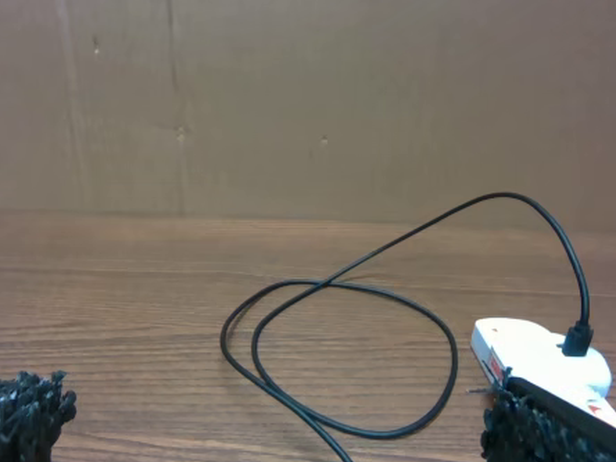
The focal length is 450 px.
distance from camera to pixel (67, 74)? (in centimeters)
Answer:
55.8 centimeters.
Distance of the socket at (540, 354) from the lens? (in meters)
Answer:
0.308 meters.
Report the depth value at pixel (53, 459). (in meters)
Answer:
0.277 meters.
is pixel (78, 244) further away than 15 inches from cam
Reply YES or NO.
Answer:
YES.
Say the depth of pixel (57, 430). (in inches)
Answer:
3.6 inches.
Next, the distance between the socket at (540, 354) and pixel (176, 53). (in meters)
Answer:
0.499 meters.
